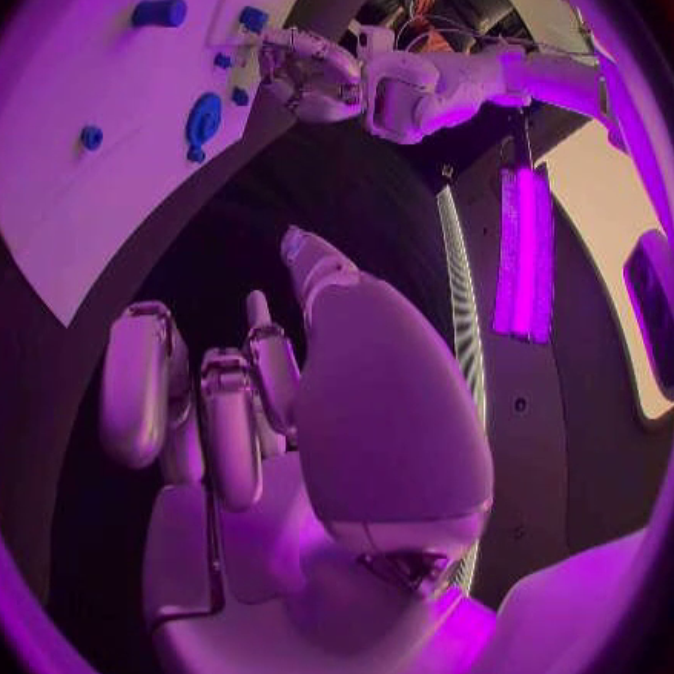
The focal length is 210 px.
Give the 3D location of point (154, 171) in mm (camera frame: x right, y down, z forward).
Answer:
(-204, -151, 145)

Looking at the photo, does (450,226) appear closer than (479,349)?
No

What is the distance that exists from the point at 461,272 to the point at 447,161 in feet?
5.96

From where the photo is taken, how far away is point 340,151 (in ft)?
4.50

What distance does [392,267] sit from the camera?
1.36 m

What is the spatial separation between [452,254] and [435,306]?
877 millimetres

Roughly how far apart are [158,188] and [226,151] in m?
0.19

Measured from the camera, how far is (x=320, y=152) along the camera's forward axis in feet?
3.94

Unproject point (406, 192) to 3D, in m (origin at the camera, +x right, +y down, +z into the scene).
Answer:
(0.761, -1.224, 1.955)

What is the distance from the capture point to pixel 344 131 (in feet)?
5.02

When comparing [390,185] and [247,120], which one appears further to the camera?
[390,185]

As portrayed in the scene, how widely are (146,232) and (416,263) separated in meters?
1.75

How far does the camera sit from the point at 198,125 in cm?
16.1

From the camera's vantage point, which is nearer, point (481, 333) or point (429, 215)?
point (481, 333)

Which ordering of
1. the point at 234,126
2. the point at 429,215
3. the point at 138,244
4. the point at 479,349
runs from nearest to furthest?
the point at 138,244
the point at 234,126
the point at 479,349
the point at 429,215

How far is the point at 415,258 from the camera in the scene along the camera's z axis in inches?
64.48

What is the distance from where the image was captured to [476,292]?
1.72 m

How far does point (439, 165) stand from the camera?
259.3 cm

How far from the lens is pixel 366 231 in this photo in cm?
128.0

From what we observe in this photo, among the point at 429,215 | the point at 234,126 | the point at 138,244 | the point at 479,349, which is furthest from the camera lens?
the point at 429,215

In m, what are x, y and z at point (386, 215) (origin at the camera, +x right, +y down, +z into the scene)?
(0.400, -0.764, 1.516)

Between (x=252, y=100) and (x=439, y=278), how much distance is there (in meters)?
1.98

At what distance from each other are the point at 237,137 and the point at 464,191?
10.751ft
